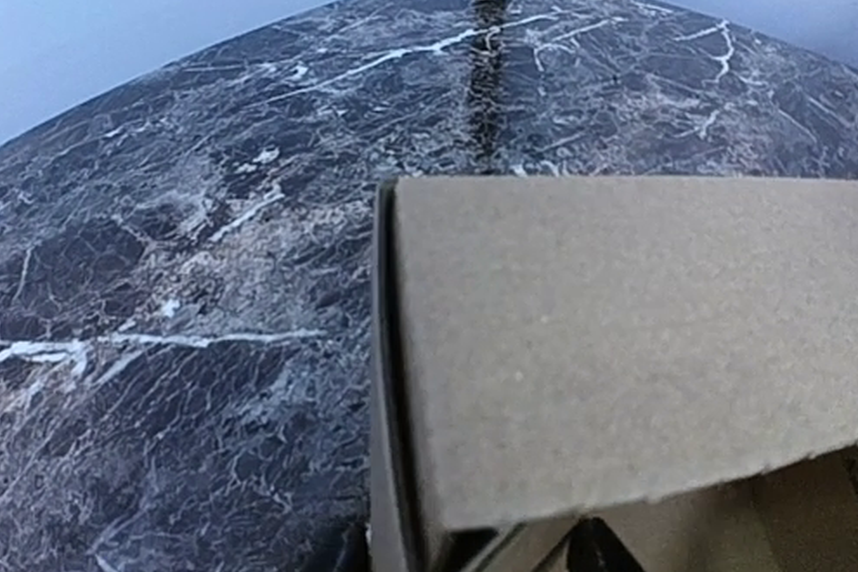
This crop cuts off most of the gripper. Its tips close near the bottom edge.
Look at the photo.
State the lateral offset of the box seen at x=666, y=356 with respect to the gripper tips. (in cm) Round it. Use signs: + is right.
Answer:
2
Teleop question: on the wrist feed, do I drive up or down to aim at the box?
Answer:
up
